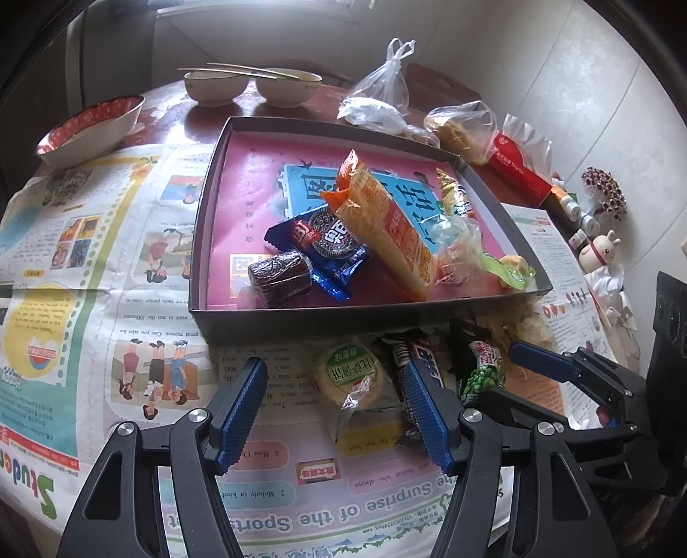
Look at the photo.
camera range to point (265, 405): 12.7 cm
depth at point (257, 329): 12.8 cm
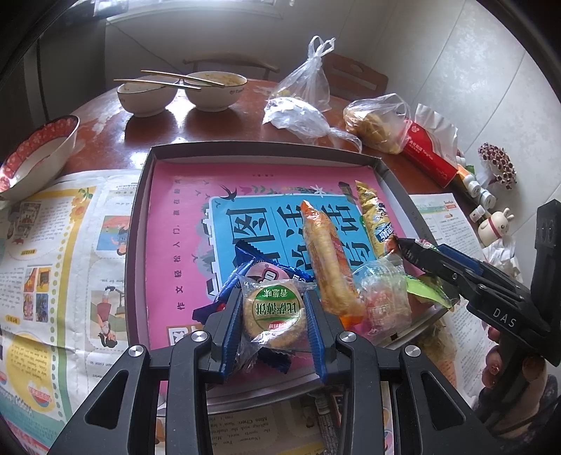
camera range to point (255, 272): 14.1 cm
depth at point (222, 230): 18.3 cm
